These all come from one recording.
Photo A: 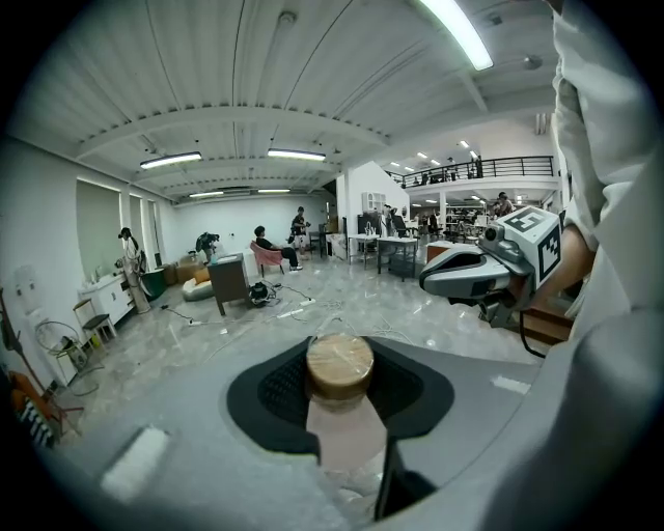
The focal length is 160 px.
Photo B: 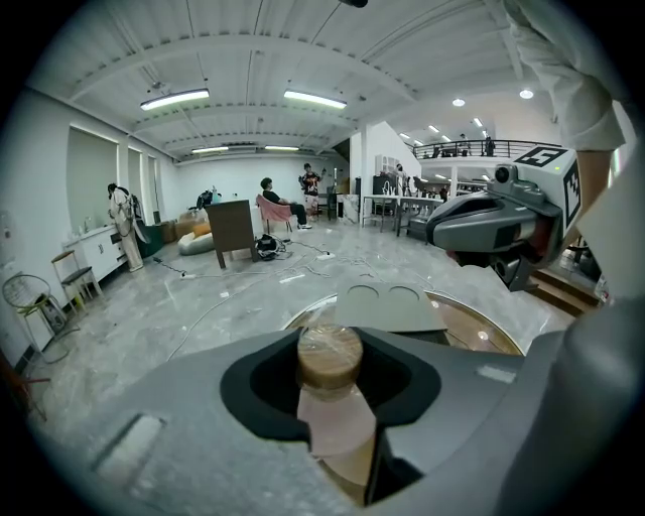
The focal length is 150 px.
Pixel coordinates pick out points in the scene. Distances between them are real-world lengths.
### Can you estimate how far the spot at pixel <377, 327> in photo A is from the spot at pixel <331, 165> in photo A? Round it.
The distance is about 4.4 meters.

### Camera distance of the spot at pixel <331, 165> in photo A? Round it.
4.1 meters.

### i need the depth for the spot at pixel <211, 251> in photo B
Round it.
The depth is 2.2 meters.

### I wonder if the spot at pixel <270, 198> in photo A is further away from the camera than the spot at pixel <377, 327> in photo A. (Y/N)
Y

